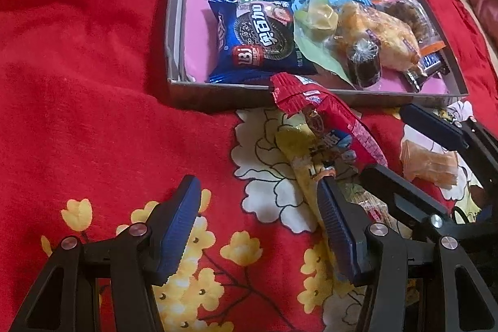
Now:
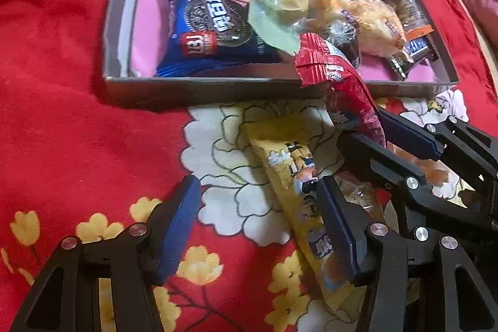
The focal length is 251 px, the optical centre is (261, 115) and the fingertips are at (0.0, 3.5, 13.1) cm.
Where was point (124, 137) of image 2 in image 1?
[181, 135]
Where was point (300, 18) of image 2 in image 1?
[329, 35]
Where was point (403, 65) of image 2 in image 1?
[417, 78]
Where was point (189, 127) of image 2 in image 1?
[238, 128]
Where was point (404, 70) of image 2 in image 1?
[419, 82]
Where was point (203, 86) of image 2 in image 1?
[252, 93]
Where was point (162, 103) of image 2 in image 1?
[216, 105]
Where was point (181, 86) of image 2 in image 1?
[235, 92]
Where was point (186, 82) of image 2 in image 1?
[240, 89]
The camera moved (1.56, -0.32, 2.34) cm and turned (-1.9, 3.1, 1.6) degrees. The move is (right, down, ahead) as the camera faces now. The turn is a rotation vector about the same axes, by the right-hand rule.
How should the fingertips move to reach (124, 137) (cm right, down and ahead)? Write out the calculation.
Match in image 1: (181, 135)
Lens distortion: too large to triangulate
Estimated depth ~ 11.2 cm
Right of the camera ~ -6.8 cm
Down from the camera ~ 1.1 cm
Offset = (right, down, depth) - fingertips = (-6.8, 1.1, 11.2) - (0.0, 3.5, 13.1) = (-6.8, -2.4, -1.9) cm
Between the fingers? no
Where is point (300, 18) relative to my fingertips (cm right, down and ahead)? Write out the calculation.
Match in image 1: (329, 35)
Lens distortion: too large to triangulate
Estimated depth ~ 16.2 cm
Right of the camera ~ 2.7 cm
Down from the camera ~ -6.7 cm
Offset = (right, down, depth) - fingertips = (2.7, -6.7, 16.2) - (0.0, 3.5, 13.1) = (2.7, -10.2, 3.1) cm
Between the fingers? no
